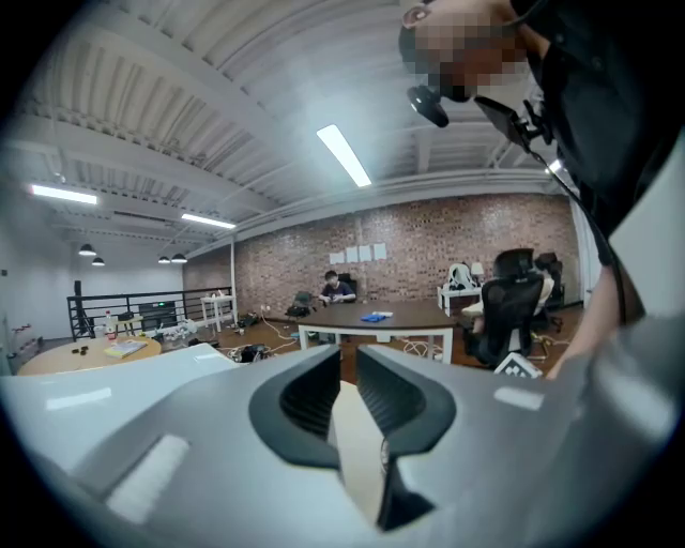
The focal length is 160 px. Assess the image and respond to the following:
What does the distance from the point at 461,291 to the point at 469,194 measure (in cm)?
188.7

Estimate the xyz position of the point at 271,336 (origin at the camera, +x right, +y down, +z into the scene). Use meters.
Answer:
(-1.372, 1.297, 2.760)

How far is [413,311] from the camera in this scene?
1.27m

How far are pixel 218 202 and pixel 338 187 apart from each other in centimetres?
266.3

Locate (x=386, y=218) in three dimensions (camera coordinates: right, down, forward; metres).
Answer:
(0.799, -0.922, 2.932)

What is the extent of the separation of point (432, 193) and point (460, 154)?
866 millimetres

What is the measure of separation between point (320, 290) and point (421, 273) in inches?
78.60

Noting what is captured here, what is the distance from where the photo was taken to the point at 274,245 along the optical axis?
3.79 m

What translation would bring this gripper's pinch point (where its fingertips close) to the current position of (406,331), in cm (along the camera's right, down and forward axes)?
(38.7, 35.5, 85.4)

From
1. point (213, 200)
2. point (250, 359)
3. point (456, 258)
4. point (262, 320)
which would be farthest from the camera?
point (262, 320)

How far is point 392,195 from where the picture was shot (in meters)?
2.88

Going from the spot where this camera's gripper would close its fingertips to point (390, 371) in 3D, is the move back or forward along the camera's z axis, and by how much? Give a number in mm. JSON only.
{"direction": "back", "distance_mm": 42}

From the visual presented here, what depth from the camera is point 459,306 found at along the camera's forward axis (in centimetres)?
237.2

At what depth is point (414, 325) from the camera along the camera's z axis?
0.95 meters

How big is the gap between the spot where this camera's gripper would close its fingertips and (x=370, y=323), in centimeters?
105.7

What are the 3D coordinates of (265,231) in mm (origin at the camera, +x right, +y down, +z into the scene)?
(-2014, -925, 3877)

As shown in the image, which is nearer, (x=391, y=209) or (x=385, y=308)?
(x=385, y=308)

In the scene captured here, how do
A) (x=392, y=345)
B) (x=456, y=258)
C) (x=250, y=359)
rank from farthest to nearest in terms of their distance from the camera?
(x=456, y=258) > (x=392, y=345) > (x=250, y=359)

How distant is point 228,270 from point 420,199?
5.22 metres

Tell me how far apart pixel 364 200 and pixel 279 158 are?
1.70 m

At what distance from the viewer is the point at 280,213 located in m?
3.34

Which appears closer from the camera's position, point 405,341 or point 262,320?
point 405,341

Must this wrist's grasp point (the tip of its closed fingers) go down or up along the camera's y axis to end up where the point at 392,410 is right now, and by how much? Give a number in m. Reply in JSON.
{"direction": "down", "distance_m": 0.017}

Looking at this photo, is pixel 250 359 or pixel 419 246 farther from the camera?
pixel 419 246

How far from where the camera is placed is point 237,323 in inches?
125.55

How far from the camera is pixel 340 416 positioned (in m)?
0.32

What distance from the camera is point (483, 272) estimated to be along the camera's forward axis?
2.24 m
